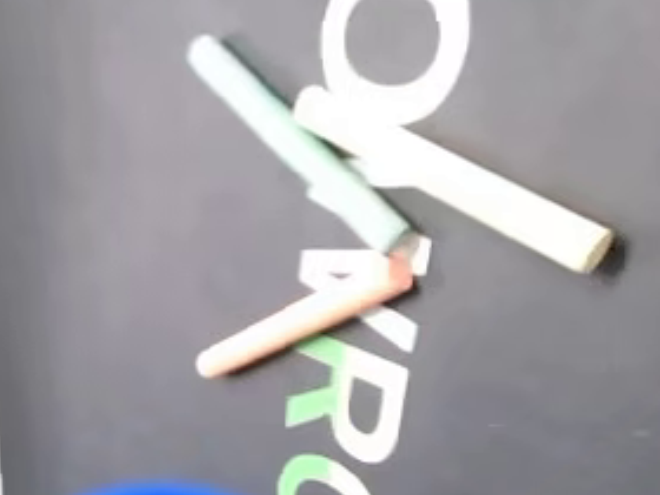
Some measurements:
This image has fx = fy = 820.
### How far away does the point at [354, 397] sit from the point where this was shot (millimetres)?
227 millimetres or so.

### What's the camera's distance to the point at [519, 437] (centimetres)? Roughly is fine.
20 centimetres or so.

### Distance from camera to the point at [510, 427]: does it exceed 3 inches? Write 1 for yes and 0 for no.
1

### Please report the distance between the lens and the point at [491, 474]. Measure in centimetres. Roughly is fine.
Close to 20 centimetres.

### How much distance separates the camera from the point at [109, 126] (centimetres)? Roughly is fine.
27 centimetres from the camera.

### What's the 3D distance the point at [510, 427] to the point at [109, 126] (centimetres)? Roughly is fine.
About 16 centimetres apart.

